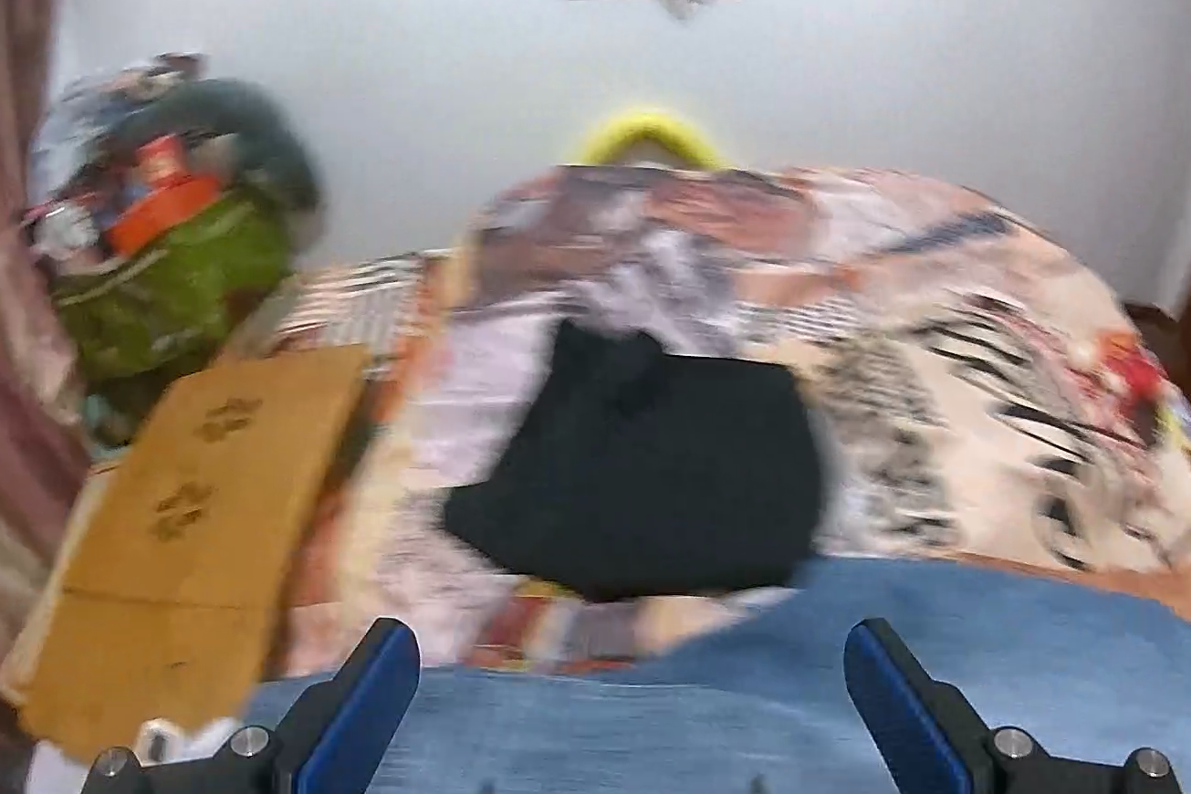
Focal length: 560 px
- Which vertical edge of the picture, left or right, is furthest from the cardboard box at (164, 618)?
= right
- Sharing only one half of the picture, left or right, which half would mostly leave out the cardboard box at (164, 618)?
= right
